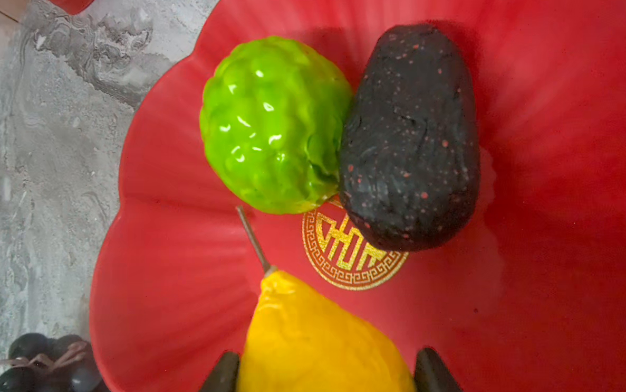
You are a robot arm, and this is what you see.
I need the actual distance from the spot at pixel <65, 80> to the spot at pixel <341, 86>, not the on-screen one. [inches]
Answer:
About 14.1 in.
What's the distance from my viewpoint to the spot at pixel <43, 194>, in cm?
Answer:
About 33.7 cm.
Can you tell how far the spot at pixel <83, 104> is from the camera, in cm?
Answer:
About 34.1 cm.
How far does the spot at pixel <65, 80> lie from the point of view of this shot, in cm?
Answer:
About 37.2 cm.
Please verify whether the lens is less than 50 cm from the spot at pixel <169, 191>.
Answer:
Yes.
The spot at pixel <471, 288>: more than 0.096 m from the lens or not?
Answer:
Yes.
